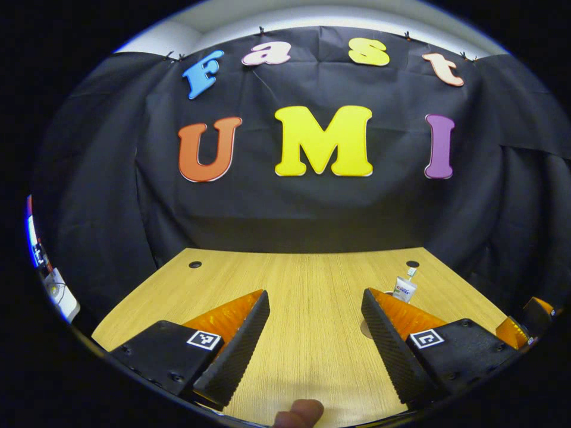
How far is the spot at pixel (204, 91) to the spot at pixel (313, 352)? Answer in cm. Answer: 81.9 centimetres.
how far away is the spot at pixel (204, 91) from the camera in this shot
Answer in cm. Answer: 45.7 centimetres.
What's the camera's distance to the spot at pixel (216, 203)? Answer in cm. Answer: 56.0 centimetres.
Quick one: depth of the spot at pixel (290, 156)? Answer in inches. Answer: 19.9 inches.
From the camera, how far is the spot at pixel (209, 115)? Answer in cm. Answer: 48.1 centimetres.
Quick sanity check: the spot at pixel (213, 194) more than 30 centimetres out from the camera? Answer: Yes.
